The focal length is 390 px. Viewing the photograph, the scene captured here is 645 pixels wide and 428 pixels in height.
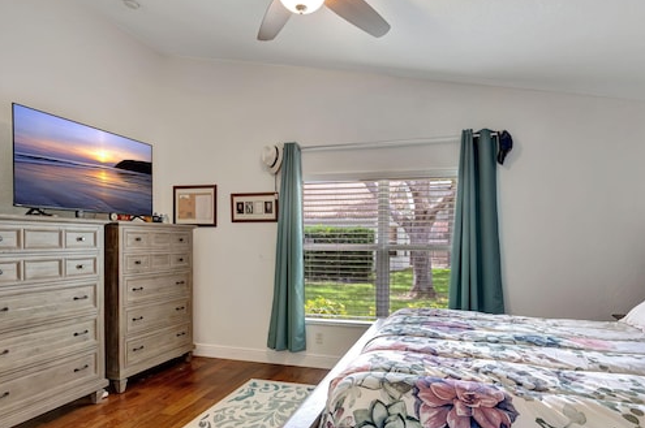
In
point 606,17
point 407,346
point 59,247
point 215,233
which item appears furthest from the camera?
point 215,233

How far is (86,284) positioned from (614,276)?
395cm

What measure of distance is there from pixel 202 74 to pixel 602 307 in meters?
4.23

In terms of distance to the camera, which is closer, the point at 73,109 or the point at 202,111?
the point at 73,109

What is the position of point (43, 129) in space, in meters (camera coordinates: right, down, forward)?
(-1.89, -0.57, 2.82)

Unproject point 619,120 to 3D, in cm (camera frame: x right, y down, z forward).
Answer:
(229, -72, 289)

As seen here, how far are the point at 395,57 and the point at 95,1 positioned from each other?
2508mm

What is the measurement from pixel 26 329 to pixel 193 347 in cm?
166

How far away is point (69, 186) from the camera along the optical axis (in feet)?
9.77

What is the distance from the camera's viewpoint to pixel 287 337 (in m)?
3.58

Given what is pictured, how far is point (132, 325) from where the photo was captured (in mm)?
3187

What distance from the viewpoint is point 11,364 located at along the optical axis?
233cm

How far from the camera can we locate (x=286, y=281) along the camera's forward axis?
11.8ft

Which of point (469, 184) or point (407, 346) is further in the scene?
point (469, 184)

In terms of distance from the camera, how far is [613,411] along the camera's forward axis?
38.8 inches

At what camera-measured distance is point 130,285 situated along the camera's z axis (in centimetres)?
320

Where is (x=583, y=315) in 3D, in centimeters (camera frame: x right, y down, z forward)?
(209, 81, 292)

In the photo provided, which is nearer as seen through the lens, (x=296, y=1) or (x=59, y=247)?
(x=296, y=1)

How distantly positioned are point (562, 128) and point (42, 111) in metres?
4.02

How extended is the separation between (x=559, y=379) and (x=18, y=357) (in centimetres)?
286

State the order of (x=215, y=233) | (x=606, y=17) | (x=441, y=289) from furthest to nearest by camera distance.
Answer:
(x=215, y=233), (x=441, y=289), (x=606, y=17)

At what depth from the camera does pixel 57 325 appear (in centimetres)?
262

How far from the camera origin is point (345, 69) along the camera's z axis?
11.7ft
